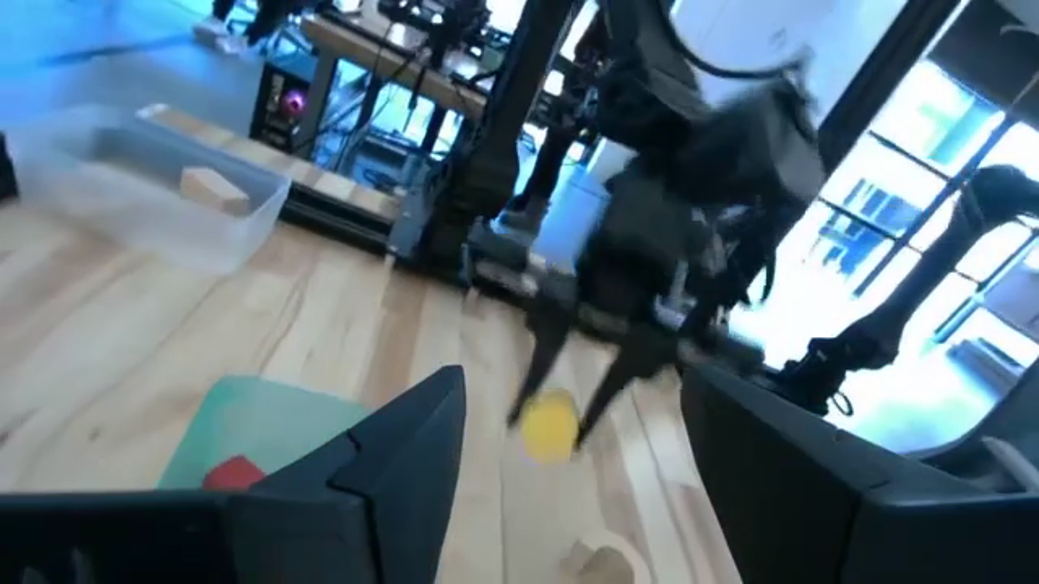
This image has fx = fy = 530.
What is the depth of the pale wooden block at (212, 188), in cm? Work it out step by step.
Actual size ≈ 6.7 cm
Opposite edges: (182, 177), (249, 202)
Size in pixels = √((249 - 182)² + (202 - 177)²) = 72 px
Distance from the camera = focal length × actual size / size in pixels = 530 × 6.7 / 72 = 49.3 cm
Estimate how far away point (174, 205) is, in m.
0.438
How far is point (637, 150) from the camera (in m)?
0.348
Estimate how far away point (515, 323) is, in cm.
64.3
